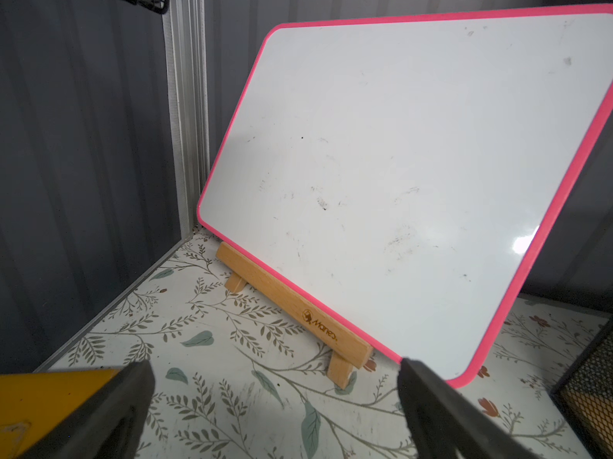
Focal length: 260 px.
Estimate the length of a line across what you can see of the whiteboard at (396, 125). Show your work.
Physical size ~ 35.3 cm
Edge pixels: (258, 56), (560, 208)
Apparent size = sqrt((560 - 258)**2 + (208 - 56)**2) = 338 px
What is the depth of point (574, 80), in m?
0.18
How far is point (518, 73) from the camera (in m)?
0.20
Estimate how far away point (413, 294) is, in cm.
21.4
